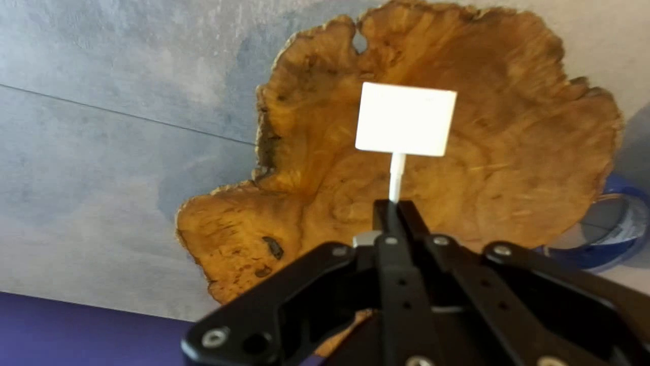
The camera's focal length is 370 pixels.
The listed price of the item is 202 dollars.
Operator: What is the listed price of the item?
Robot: The listed price is 202 dollars.
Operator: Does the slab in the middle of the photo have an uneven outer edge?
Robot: Yes, it does.
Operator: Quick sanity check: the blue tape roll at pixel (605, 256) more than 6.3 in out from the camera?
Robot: yes
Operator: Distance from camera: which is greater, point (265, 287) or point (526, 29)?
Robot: point (526, 29)
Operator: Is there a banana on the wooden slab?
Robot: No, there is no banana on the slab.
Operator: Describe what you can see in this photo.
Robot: A black gripper reaches in from the bottom, with a white rectangular piece on a thin stem at its tip. Below it, an irregular slab of brown wood lies on a grayish surface. A blue ring-shaped object sits at the right, and a purple area shows in the lower left corner.
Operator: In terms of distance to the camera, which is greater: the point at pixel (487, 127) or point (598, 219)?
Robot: point (598, 219)
